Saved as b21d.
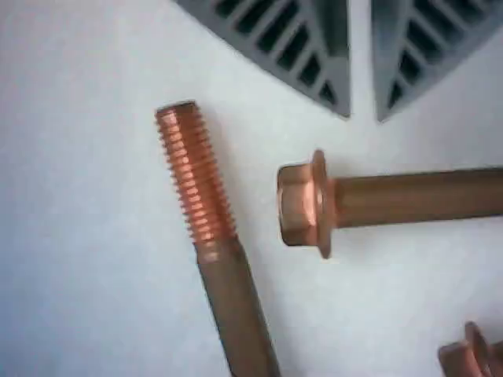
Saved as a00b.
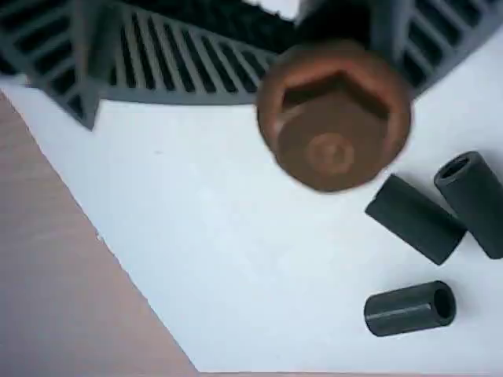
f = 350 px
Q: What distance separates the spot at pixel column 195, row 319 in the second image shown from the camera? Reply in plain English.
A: Around 22.6 cm.
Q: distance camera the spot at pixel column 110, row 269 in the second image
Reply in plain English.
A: Somewhere near 22.6 cm.
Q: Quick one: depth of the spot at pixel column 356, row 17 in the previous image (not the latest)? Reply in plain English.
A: Its depth is about 20.8 cm.
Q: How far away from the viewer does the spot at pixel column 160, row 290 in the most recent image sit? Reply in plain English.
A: 22.9 cm, roughly.
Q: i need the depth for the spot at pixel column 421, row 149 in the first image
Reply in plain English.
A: About 18.9 cm from the camera.
